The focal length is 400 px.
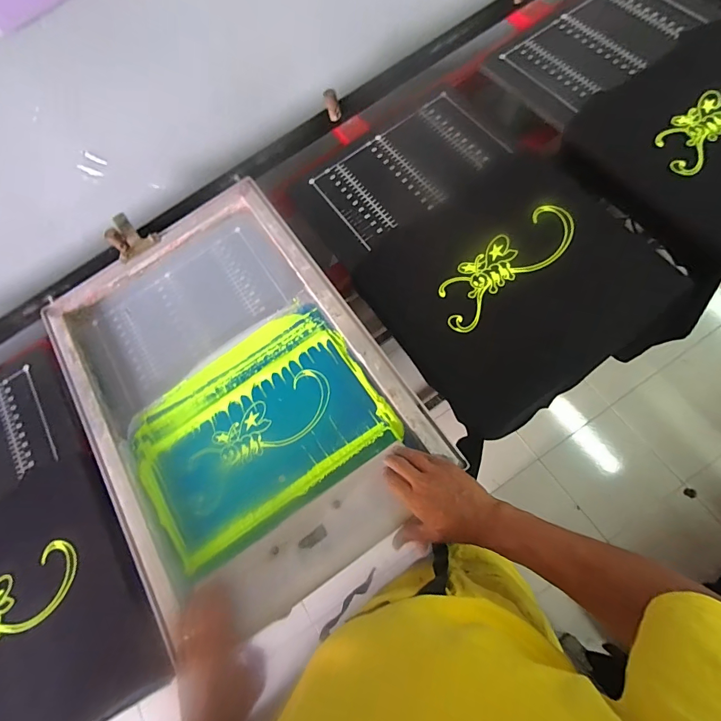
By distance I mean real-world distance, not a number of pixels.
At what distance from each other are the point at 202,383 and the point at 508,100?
78.8 centimetres

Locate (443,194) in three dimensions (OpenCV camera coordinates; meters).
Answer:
(0.152, -0.305, 0.734)

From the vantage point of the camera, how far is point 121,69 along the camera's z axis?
665mm

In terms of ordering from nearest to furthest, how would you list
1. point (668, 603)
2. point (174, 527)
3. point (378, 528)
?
point (668, 603), point (378, 528), point (174, 527)

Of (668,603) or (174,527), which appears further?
(174,527)

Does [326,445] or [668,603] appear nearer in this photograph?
[668,603]

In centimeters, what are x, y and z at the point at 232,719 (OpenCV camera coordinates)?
(-14.1, 39.5, 44.0)

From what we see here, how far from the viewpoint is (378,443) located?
23.05 inches

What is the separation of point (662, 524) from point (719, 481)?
0.21 m

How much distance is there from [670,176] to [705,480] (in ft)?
3.34

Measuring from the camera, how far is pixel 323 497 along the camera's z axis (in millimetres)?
559

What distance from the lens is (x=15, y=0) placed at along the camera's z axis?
520mm

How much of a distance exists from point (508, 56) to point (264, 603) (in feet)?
3.39

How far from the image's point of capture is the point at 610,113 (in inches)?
27.64

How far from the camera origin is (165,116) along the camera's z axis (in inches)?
30.32

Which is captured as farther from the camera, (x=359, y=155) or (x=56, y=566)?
(x=359, y=155)

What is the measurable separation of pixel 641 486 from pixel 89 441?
149.6 centimetres

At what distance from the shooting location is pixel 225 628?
1.607 ft

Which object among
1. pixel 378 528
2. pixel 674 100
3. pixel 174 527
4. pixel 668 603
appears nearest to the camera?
pixel 668 603

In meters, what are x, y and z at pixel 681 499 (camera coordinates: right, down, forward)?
(0.939, 0.408, 1.169)

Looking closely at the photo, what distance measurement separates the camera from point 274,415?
25.02 inches

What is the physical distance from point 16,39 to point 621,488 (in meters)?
1.77

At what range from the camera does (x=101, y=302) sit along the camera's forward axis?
0.74 metres
